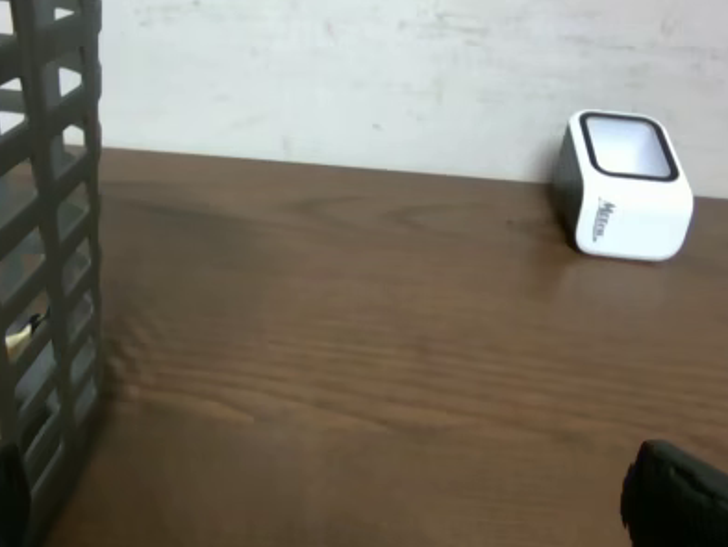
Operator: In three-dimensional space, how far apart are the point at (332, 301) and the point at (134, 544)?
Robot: 201 millimetres
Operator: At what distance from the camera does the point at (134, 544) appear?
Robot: 250 millimetres
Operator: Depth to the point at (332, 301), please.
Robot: 410 millimetres
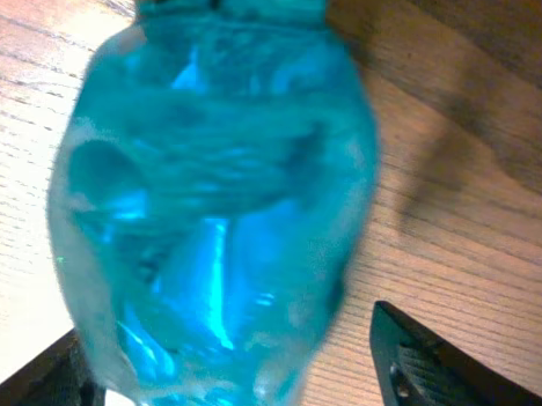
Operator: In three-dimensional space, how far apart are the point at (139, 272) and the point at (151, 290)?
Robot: 4 millimetres
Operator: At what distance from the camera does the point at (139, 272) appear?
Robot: 70 millimetres
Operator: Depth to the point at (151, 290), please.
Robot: 70 millimetres
